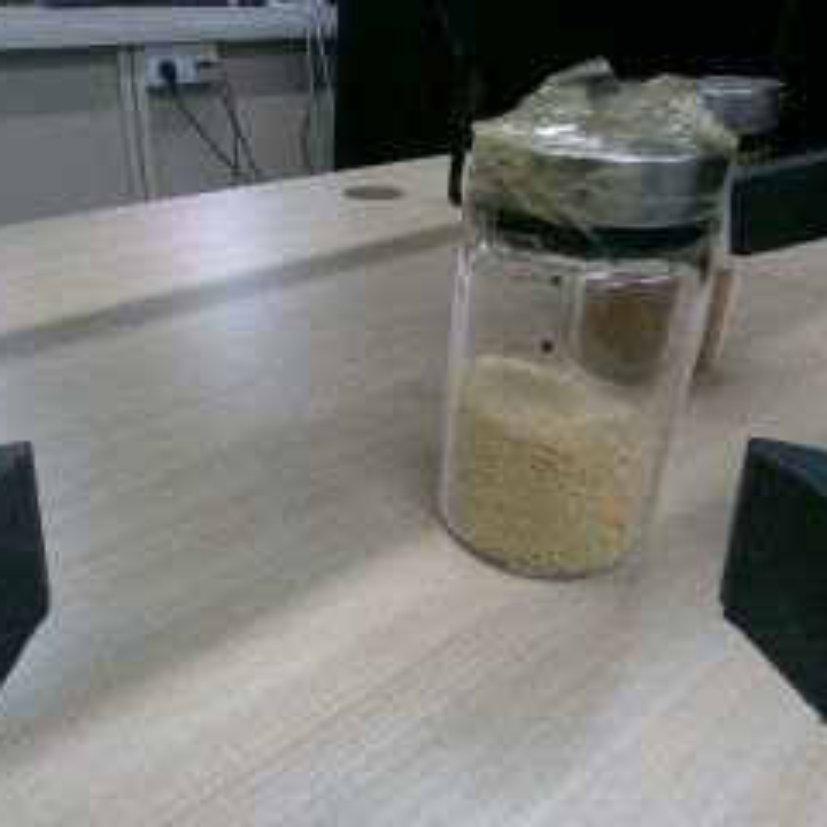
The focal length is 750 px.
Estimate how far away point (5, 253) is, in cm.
44.7
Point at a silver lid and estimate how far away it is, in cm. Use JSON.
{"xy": [742, 98], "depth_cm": 24.1}
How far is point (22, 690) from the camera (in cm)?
16.3
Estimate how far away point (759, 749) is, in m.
0.151
